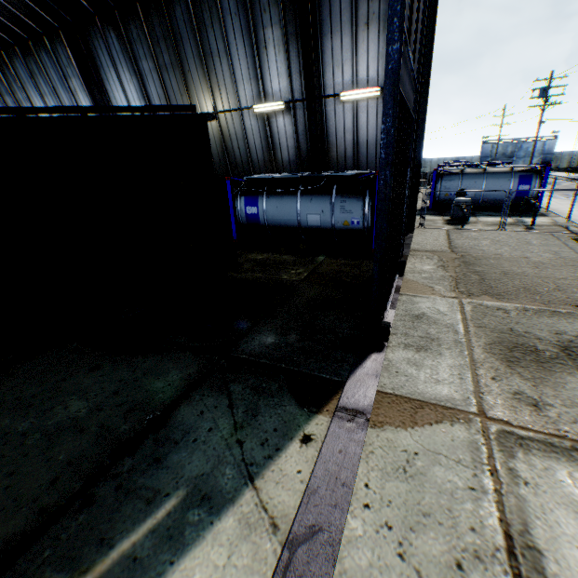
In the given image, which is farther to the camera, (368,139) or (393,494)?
(368,139)

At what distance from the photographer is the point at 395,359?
18.0 ft

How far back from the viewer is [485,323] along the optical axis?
651 centimetres

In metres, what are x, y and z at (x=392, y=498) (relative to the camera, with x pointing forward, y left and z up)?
(3.28, -1.13, -2.29)

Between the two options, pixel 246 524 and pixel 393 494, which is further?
pixel 393 494

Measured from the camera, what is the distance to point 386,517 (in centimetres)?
311

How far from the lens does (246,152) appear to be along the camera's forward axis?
16.0m

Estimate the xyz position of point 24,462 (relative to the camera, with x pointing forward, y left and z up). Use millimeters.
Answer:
(3904, 3464, -2268)

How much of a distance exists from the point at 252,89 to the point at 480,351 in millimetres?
14615

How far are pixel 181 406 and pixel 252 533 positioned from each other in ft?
7.28

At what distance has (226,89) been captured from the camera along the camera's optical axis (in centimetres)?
1454

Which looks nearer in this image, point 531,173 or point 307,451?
point 307,451

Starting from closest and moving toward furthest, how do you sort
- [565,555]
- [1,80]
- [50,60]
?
[565,555] → [50,60] → [1,80]

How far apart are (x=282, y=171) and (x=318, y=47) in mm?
5458

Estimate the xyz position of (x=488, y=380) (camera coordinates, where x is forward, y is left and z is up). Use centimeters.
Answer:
(489, -325, -149)

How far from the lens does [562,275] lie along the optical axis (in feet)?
28.6

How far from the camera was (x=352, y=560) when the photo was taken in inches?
110

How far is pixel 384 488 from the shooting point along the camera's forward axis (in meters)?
3.38

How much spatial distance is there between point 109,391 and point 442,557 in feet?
16.7

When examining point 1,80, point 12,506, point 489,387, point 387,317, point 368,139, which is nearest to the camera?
point 12,506

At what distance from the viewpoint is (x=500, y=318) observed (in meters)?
6.66

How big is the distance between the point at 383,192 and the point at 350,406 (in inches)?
133

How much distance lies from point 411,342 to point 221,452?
406cm
